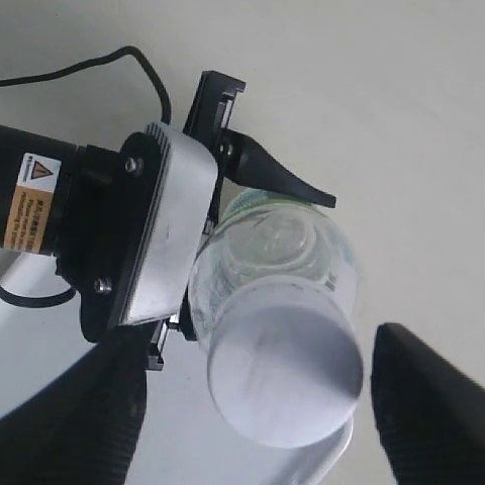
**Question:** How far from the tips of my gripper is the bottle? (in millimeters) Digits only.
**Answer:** 24

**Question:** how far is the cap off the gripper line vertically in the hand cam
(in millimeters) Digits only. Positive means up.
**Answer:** -2

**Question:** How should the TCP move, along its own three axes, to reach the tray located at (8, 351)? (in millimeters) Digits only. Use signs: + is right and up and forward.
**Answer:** [-187, -151, 226]

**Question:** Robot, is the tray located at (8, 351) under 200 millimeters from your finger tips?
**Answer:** no

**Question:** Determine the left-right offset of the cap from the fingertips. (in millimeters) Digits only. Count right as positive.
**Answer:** 6

